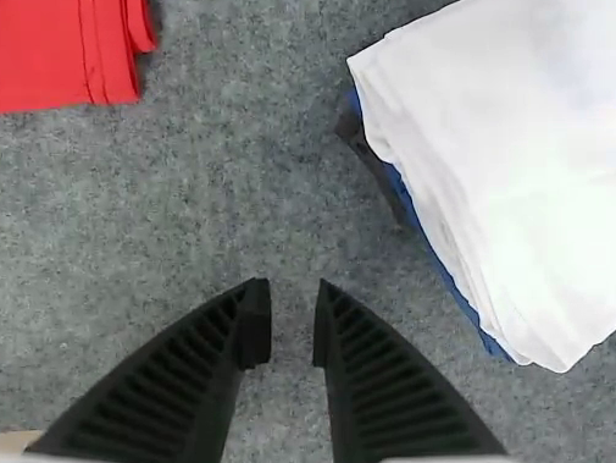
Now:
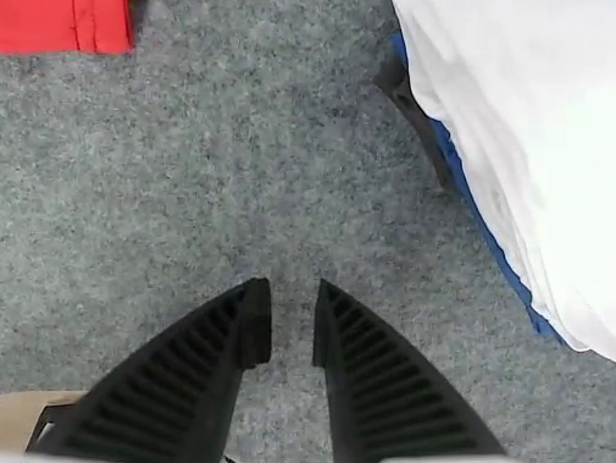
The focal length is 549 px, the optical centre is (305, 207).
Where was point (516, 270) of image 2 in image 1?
[465, 294]
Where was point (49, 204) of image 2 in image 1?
[37, 248]
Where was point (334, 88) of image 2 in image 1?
[299, 138]
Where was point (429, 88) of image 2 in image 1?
[381, 136]
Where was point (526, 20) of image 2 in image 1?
[458, 77]
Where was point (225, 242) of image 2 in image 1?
[202, 280]
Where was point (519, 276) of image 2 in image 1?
[467, 300]
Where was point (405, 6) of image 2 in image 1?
[358, 67]
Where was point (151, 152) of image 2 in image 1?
[134, 197]
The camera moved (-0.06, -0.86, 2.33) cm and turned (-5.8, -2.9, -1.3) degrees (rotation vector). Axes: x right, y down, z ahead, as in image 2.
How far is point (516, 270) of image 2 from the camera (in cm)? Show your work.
Match in image 1: (465, 294)
Lens distortion: small
Corrected for the turn = (465, 294) rotated by (5.8, 2.9, 1.3) degrees = (492, 243)
Shift in y = 243 - 270 = -27 px
Pixels from centre = 243 - 207 = 36 px
Depth = (focal length × move down - pixels from centre × move ahead) / shift = (549 × (-0.86) - 36 × 2.33) / (-27) = (-472.14 - 83.88) / (-27) = -556.02 / (-27) = 20.6 cm
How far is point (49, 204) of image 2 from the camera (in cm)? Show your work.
Match in image 1: (37, 248)
Lens distortion: small
Corrected for the turn = (37, 248) rotated by (5.8, 2.9, 1.3) degrees = (71, 186)
Shift in x = 71 - 49 = 22 px
Pixels from centre = 71 - 305 = -234 px
Depth = (focal length × move right - pixels from centre × move ahead) / shift = (549 × (-0.06) - (-234) × 2.33) / 22 = (-32.94 - (-545.22)) / 22 = 512.28 / 22 = 23.3 cm
